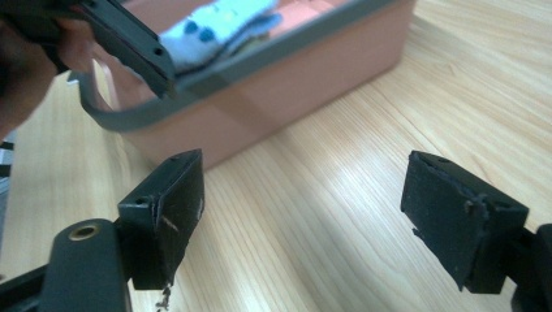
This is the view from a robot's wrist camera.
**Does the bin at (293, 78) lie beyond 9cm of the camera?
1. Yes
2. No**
1.

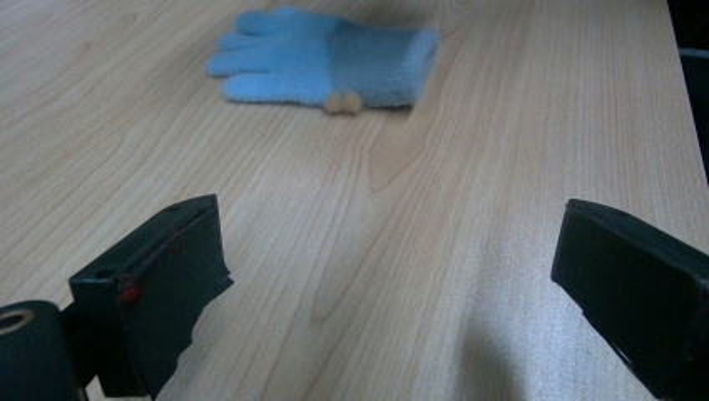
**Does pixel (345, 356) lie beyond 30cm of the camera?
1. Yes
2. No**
2.

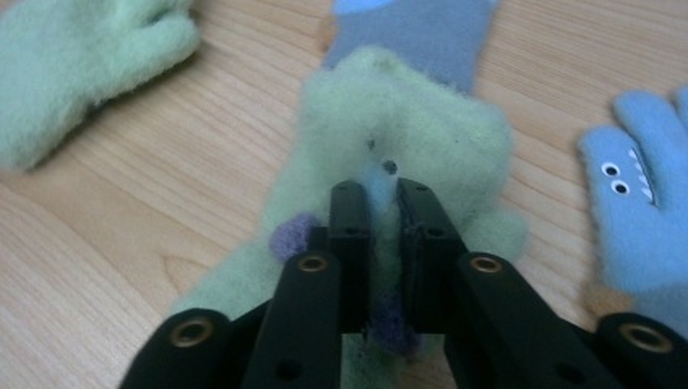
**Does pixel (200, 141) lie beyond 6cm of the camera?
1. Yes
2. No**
1.

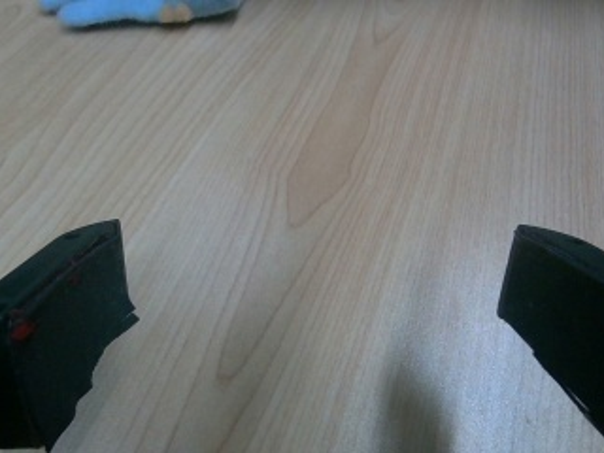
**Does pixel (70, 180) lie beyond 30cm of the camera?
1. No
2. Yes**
1.

